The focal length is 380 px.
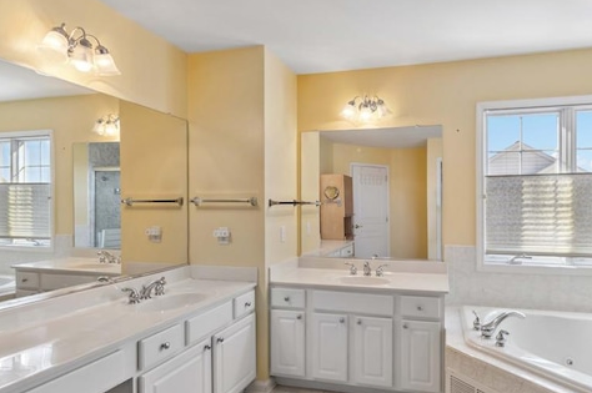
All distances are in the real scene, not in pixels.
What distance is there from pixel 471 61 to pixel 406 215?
51.4 inches

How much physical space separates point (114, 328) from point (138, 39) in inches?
71.8

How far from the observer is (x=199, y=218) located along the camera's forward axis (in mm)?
3001

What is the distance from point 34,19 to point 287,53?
1.55m

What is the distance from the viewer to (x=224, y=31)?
271 centimetres

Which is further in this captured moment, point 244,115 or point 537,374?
point 244,115

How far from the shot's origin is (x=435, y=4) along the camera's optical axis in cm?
223

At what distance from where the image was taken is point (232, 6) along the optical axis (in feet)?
7.86

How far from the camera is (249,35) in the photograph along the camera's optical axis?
2.75 meters

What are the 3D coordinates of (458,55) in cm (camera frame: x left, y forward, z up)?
(-125, 291, 107)

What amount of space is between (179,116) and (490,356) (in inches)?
103

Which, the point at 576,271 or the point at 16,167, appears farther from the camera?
the point at 576,271

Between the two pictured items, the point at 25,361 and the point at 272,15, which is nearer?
the point at 25,361

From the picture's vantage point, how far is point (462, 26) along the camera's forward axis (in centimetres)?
246

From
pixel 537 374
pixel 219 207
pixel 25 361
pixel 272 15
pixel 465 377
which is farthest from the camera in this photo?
pixel 219 207

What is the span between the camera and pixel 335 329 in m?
2.66

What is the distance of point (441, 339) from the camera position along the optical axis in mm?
2409

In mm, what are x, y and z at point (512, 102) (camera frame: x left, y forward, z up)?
(-1658, 2838, 713)

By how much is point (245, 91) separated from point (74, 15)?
1.07 m

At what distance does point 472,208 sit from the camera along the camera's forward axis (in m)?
2.92

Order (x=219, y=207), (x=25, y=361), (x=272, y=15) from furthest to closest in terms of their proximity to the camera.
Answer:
(x=219, y=207), (x=272, y=15), (x=25, y=361)

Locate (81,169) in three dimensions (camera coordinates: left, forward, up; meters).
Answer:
(1.18, 2.30, 0.14)

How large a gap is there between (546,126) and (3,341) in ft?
11.5
